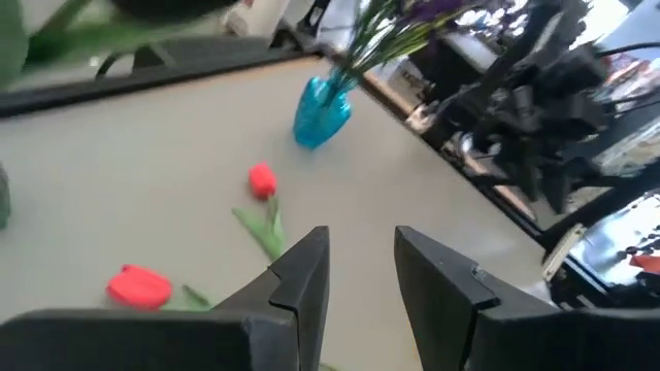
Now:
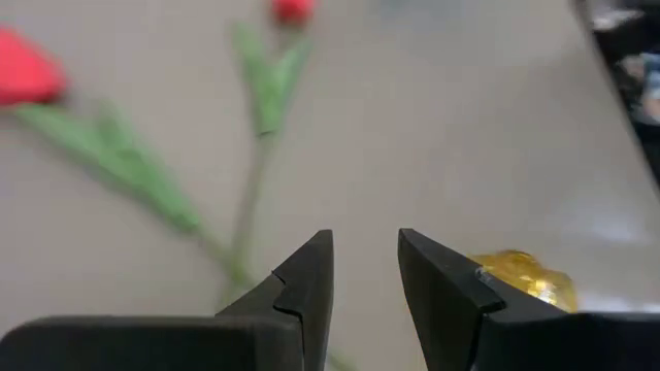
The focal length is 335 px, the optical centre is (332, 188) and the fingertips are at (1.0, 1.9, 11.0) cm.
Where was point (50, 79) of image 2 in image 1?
[165, 293]
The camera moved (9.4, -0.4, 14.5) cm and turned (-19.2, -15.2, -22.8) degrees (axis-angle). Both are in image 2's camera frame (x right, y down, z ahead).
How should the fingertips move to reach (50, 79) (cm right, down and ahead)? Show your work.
In image 1: (165, 293)
Lens distortion: small
Corrected for the turn = (165, 293) rotated by (19.2, 15.2, 22.8) degrees = (263, 128)
Shift in x = 263 - 50 = 213 px
Pixels from centre = 263 - 332 = -69 px
Depth = (focal length · move right - pixels from centre · move ahead) / shift = (335 · 9.4 - (-69) · 14.5) / 213 = (3149 - (-1000.5)) / 213 = 4149.5 / 213 = 19.5 cm
Right of the camera ≈ -16.7 cm
Down from the camera ≈ -6.4 cm
From the fingertips = (right, down, depth) - fingertips = (-16.7, -6.4, 19.5) - (1.0, 1.9, 11.0) = (-17.7, -8.3, 8.5) cm
Is that point where the fingertips would close? no
